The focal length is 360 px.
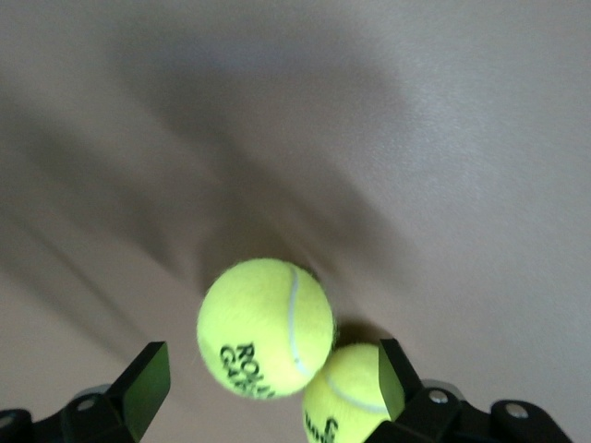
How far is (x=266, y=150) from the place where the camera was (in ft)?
0.586

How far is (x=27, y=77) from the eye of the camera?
0.584ft

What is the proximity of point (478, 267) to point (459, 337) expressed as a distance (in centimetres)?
4.5

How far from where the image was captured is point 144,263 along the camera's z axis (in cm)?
20.7

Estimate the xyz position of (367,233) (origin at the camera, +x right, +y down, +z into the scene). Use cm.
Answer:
(3.6, 0.6, 18.8)

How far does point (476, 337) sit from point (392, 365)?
0.099 meters

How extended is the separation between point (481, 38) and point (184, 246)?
0.178 meters

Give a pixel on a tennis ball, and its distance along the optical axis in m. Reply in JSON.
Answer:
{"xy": [267, 329], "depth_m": 0.146}

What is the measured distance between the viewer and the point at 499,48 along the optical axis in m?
0.154

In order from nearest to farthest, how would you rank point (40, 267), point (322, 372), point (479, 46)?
point (479, 46), point (322, 372), point (40, 267)

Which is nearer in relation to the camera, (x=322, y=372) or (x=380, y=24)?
(x=380, y=24)

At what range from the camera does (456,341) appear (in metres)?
0.204

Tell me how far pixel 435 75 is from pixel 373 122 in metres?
0.033

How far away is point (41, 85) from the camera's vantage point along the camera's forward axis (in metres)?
0.179

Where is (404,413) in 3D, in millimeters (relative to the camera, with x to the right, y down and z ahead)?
(31, 54, 101)

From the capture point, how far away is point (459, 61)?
0.157 meters

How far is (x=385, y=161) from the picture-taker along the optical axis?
17.5 cm

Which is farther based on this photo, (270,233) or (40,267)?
(40,267)
